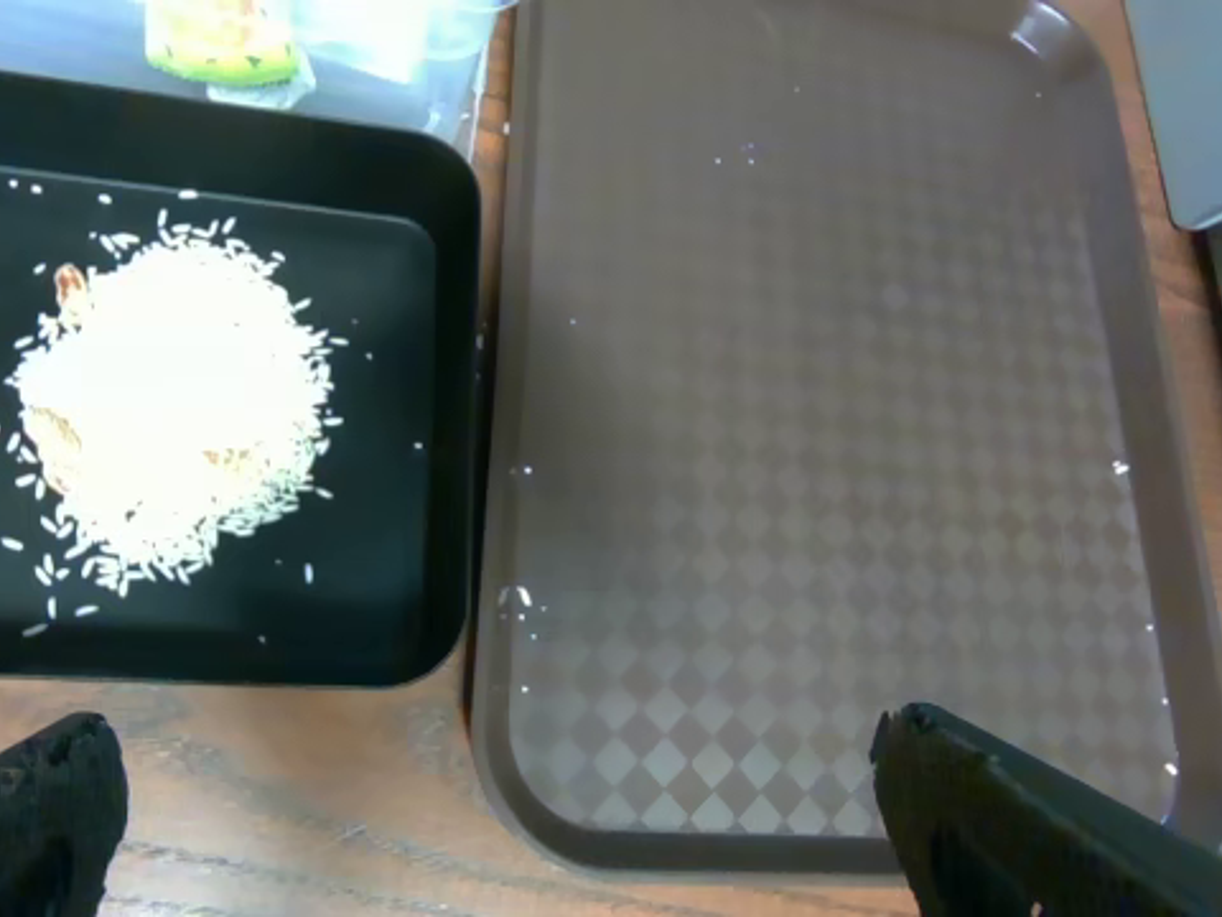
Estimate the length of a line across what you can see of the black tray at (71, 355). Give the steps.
Physical size ≈ 18.8 cm
Endpoints: (62, 674), (79, 88)
Apparent size = sqrt((79 - 62)^2 + (674 - 88)^2) = 586 px
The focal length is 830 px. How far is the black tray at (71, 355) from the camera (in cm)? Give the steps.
Depth = focal length * physical size / apparent size = 830 * 18.8 / 586 = 26.6 cm
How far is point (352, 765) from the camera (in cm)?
26.5
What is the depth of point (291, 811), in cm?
25.8
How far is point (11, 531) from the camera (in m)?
0.26
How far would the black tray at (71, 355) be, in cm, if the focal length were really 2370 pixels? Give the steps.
Depth = focal length * physical size / apparent size = 2370 * 18.8 / 586 = 76.0 cm
